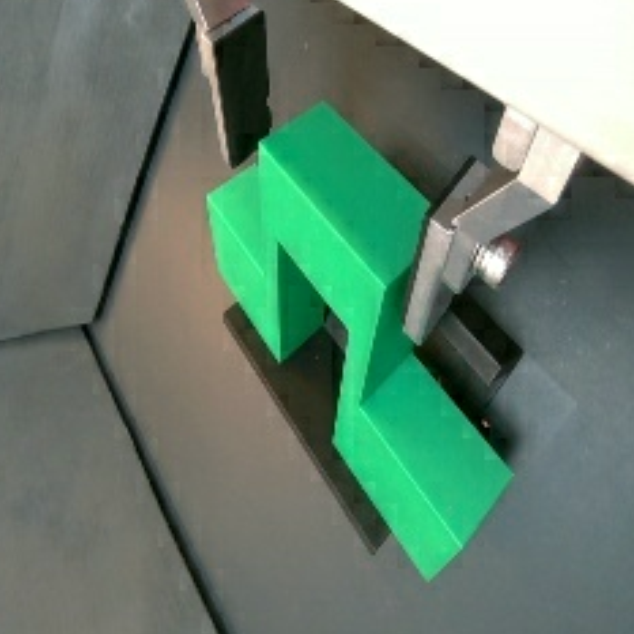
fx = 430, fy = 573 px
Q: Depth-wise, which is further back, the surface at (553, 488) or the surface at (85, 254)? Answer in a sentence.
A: I think the surface at (85, 254).
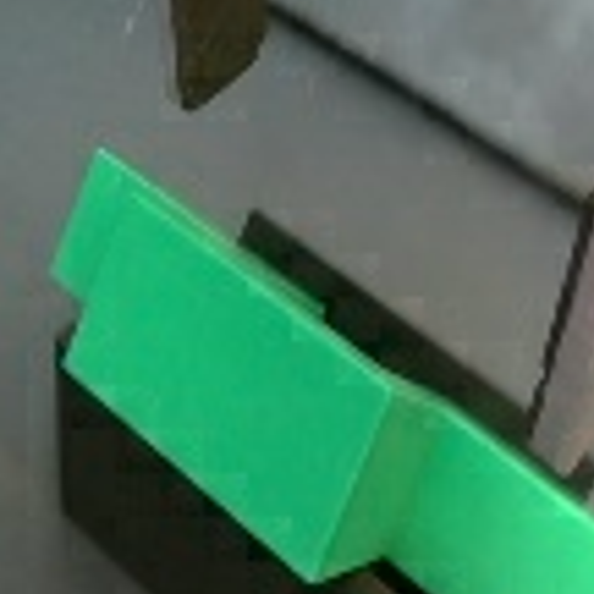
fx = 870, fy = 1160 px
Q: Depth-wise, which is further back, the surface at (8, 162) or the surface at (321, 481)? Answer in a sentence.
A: I think the surface at (8, 162).
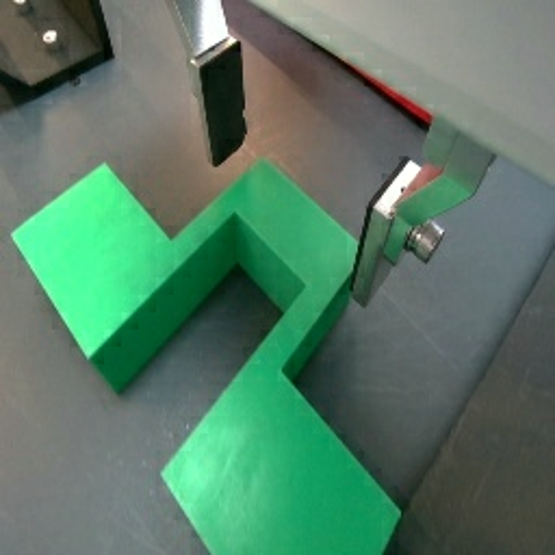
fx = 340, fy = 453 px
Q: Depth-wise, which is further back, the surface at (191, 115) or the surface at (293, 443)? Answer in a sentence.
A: I think the surface at (191, 115).
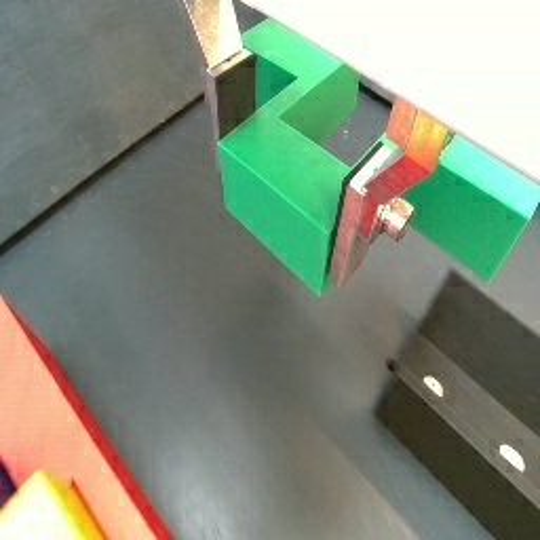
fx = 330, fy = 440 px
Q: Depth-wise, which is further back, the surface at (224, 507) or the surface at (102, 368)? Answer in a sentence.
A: I think the surface at (102, 368).
